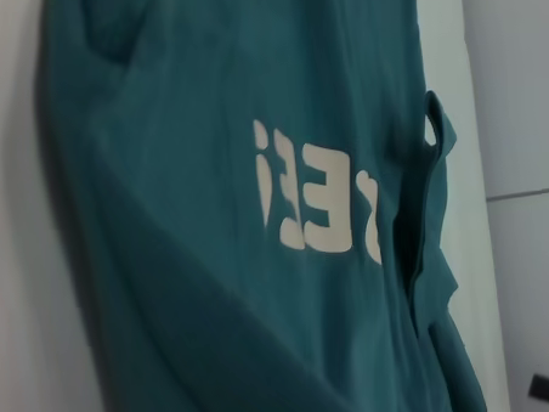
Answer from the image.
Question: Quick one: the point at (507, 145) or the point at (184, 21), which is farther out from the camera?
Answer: the point at (507, 145)

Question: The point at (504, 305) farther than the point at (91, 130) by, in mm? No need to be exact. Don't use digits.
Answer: seven hundred nine millimetres

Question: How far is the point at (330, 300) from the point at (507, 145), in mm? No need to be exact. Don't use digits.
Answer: six hundred forty-one millimetres

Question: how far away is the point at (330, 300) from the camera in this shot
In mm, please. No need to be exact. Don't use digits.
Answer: three hundred sixty-one millimetres

